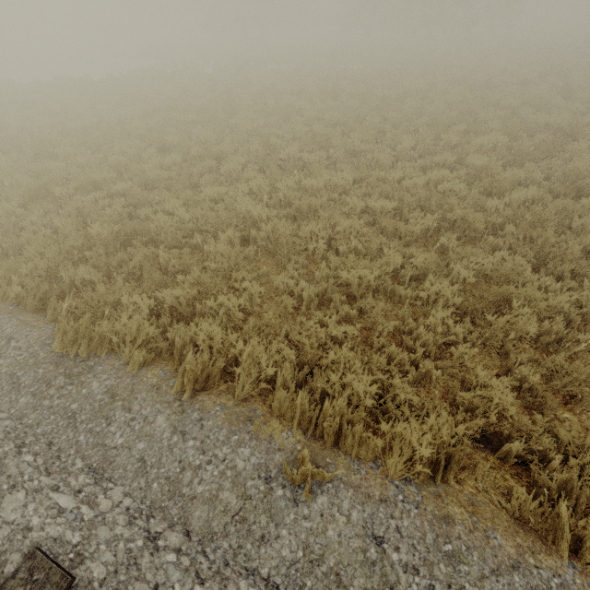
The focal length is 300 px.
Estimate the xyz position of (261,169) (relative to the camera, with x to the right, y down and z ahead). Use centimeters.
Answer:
(-101, -380, 890)

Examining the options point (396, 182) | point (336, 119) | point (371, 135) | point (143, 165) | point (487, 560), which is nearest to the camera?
point (487, 560)

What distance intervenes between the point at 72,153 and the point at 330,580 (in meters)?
12.4

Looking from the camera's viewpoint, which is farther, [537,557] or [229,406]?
[229,406]

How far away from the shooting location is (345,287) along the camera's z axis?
190 inches

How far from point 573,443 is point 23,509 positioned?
525 cm

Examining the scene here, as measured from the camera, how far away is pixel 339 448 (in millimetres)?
3088

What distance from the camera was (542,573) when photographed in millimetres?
2225

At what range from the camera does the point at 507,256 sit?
17.2ft

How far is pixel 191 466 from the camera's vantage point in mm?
2791

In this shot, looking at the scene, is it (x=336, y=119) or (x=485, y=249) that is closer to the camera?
(x=485, y=249)

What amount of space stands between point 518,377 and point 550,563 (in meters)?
1.92

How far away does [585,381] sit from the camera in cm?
359

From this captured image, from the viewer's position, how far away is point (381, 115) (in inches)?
467

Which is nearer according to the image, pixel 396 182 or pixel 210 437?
pixel 210 437

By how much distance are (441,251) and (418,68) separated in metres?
19.7

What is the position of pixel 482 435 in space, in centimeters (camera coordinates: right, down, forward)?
(218, 163, 343)

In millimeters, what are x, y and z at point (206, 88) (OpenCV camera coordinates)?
(-5042, -11677, 16719)

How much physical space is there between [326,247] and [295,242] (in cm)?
66

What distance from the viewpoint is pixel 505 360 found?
4.11m

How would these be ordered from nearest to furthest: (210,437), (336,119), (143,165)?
(210,437)
(143,165)
(336,119)

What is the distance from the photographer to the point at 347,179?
7992mm
